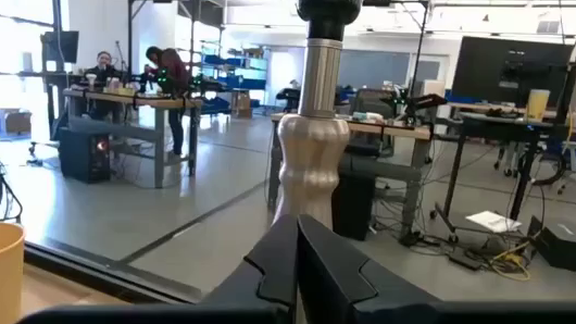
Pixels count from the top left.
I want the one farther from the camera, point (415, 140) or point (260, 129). point (260, 129)
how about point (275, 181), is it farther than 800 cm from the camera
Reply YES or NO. NO
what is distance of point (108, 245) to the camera 219 cm
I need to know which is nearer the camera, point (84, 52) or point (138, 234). point (138, 234)
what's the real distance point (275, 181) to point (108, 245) 146 cm
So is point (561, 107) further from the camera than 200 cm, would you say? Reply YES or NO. YES
